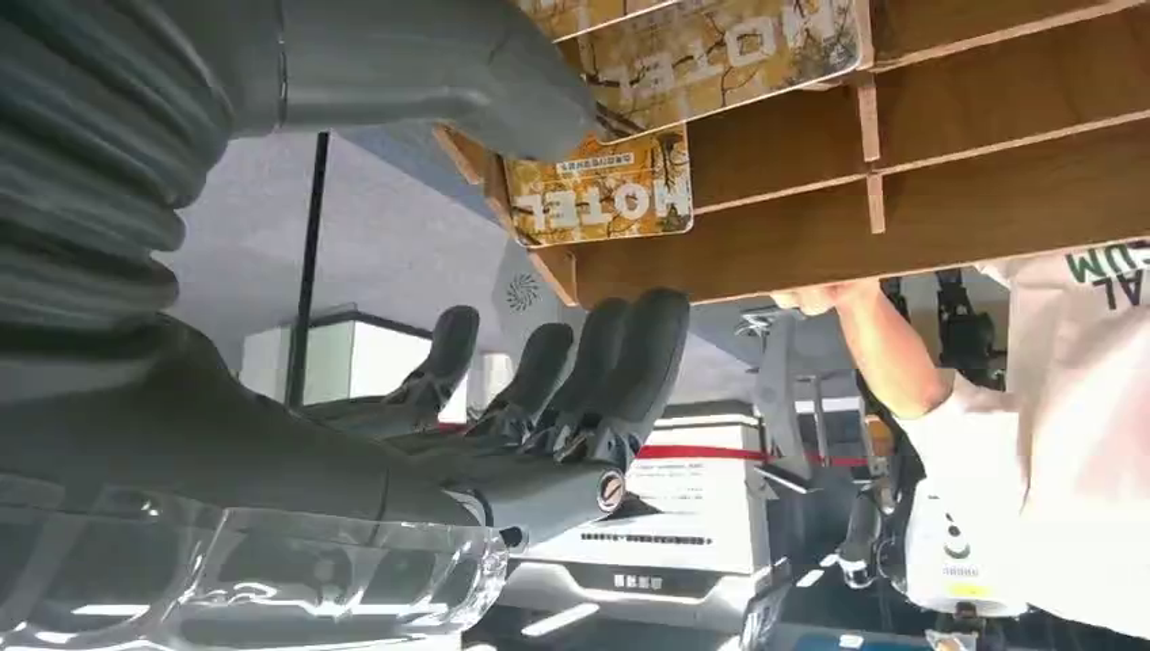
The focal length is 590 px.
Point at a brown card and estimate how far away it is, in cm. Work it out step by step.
Position in the image: (609, 195)
Endpoints: (510, 197), (690, 177)
Apparent size = √((690 − 510)² + (197 − 177)²) = 181 px
Actual size ≈ 5.2 cm
Depth = focal length × actual size ÷ apparent size = 590 × 5.2 ÷ 181 = 17.0 cm
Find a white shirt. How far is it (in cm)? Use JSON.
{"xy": [1032, 450], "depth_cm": 66.2}
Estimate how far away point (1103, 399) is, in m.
0.64
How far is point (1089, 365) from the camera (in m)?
0.65
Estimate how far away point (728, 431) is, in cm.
535.9
